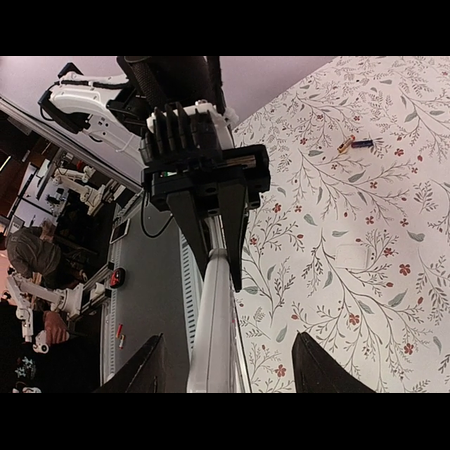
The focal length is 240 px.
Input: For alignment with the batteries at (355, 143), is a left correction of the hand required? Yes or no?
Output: no
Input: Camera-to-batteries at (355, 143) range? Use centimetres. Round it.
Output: 38 cm
